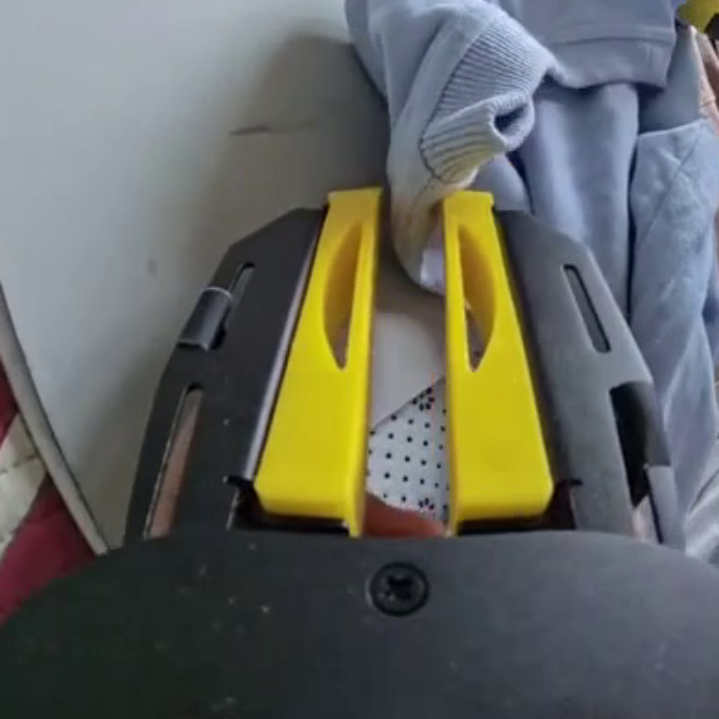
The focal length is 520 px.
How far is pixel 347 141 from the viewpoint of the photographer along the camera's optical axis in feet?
0.661

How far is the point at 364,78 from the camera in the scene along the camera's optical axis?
217 millimetres

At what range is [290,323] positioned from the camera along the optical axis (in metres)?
0.090

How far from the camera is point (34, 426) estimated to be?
12.7cm

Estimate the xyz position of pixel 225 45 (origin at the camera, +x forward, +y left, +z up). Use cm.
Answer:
(17.9, 5.8, 12.2)

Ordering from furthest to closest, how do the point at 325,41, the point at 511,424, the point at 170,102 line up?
the point at 325,41
the point at 170,102
the point at 511,424

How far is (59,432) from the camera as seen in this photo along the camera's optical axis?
122 millimetres

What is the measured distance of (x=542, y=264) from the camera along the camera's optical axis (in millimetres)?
93

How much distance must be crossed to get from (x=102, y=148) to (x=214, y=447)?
118 mm

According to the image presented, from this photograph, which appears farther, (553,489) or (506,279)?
(506,279)

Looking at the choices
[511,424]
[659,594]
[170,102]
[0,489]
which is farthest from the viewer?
[170,102]

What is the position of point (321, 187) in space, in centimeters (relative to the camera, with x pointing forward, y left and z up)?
(18.7, 1.5, 6.4)

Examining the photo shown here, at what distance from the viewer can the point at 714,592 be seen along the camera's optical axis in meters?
0.051

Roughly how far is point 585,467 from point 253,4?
22.8cm

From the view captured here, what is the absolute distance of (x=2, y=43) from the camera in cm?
12.7

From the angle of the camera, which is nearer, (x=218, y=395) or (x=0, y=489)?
(x=218, y=395)

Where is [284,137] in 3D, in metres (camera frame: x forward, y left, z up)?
(0.183, 0.030, 0.083)

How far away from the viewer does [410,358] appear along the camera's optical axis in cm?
18.8

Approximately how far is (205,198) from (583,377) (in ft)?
0.429

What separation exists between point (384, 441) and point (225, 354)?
0.323 ft

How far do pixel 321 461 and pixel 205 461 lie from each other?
0.65 inches

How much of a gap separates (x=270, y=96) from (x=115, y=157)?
0.236ft

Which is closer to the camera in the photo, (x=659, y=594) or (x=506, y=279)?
(x=659, y=594)
